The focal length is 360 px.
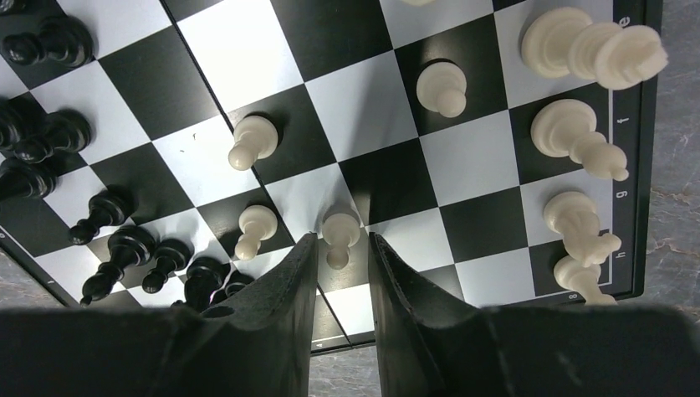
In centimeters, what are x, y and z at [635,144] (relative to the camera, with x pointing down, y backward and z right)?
(-1.9, -12.8, 10.2)

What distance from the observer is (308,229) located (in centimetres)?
15.5

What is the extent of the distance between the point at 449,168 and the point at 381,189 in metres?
0.03

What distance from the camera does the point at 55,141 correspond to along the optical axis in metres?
0.13

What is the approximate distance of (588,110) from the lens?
117 millimetres

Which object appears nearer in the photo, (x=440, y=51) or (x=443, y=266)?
(x=440, y=51)

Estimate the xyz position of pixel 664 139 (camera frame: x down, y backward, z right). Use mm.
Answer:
(-24, -143, 125)

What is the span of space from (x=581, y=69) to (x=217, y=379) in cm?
10.1

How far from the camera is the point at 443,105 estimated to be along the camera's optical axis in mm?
105

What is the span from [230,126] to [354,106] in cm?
4.6

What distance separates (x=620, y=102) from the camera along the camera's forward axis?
0.12m

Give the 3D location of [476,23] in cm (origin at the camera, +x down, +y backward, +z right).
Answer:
(-5.4, -11.1, 3.9)

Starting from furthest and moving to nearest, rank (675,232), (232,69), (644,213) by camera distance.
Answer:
(675,232), (644,213), (232,69)

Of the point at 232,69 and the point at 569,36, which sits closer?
the point at 569,36

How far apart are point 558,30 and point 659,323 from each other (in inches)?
3.72

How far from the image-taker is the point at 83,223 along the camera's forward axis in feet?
0.45

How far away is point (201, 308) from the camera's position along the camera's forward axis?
15.5 cm

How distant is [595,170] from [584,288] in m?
0.07

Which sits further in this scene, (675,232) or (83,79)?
(675,232)

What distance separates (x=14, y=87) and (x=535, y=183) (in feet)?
0.64

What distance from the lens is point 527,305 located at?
17.7cm

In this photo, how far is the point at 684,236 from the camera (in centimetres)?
16.6

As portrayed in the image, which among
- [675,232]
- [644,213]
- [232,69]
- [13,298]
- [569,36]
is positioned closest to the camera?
[569,36]
